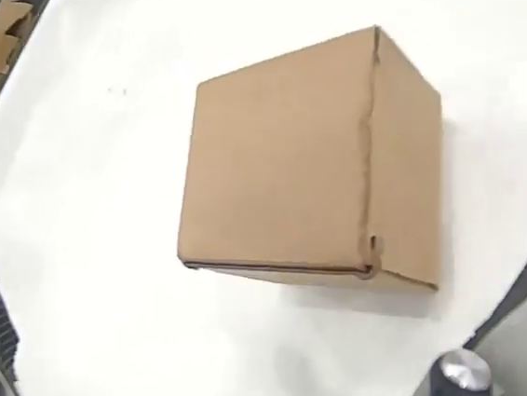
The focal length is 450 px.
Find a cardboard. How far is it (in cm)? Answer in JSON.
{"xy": [316, 150], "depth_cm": 14.7}
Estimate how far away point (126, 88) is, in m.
0.369
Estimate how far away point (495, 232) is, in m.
0.179
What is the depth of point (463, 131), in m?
0.194
